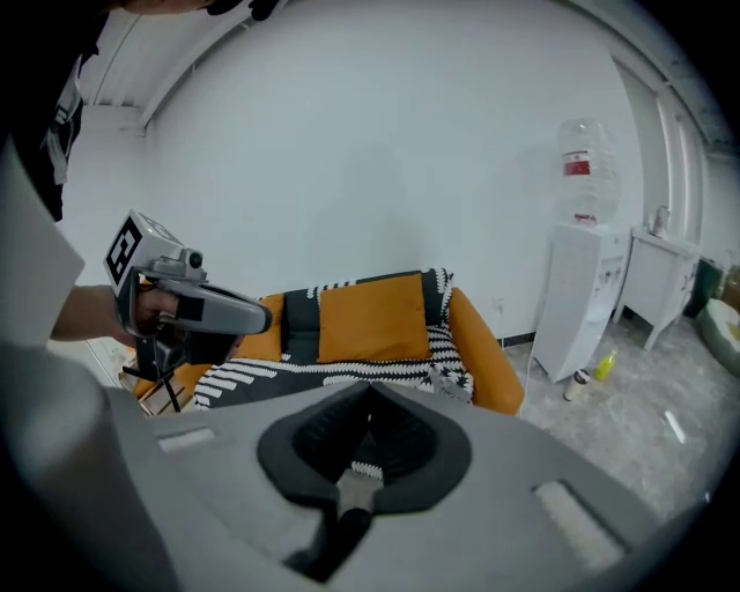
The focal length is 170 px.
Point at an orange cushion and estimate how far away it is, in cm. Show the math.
Pixel: (374, 319)
Endpoints: (321, 329), (423, 316)
Apparent span = sqrt((423 - 321)^2 + (329 - 316)^2) = 103 px
Actual span ≈ 47.9 cm
Distance from the camera = focal length * actual span / apparent span = 170 * 47.9 / 103 = 79.1 cm
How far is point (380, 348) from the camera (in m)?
0.710
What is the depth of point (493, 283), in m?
0.854
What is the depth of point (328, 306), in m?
0.852
